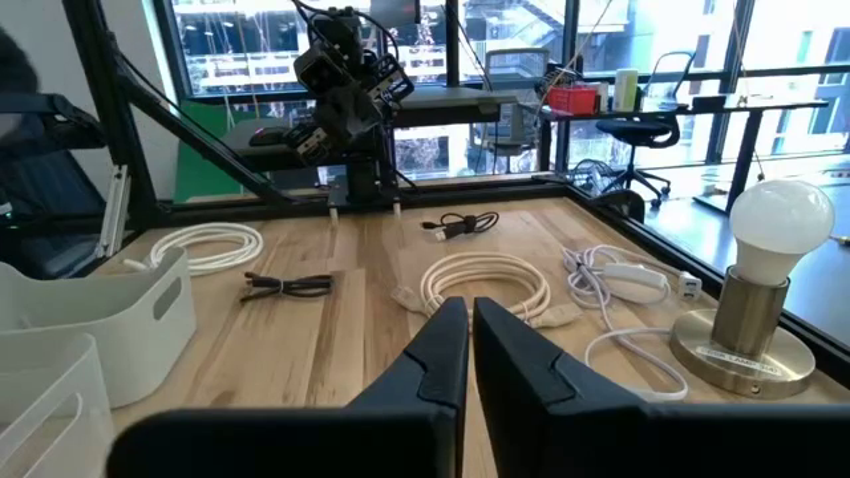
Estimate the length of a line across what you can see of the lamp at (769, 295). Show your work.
Physical size ≈ 15.7 cm
Edges: (724, 387), (822, 192)
Size in pixels = √((822 − 724)² + (387 − 192)²) = 218 px
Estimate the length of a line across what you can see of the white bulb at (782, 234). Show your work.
Physical size ≈ 7.5 cm
Edges: (782, 181), (782, 283)
Size in pixels = 283 − 181 = 102 px
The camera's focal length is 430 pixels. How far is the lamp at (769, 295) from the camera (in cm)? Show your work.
Depth = focal length × physical size / size in pixels = 430 × 15.7 / 218 = 31.0 cm
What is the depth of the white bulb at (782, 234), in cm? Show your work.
Depth = focal length × physical size / size in pixels = 430 × 7.5 / 102 = 31.6 cm
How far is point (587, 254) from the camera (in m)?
0.52
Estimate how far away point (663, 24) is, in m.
3.77
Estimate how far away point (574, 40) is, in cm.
366.3
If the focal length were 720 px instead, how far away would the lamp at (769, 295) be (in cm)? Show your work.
Depth = focal length × physical size / size in pixels = 720 × 15.7 / 218 = 51.9 cm
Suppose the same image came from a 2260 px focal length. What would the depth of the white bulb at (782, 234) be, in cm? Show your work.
Depth = focal length × physical size / size in pixels = 2260 × 7.5 / 102 = 166.2 cm
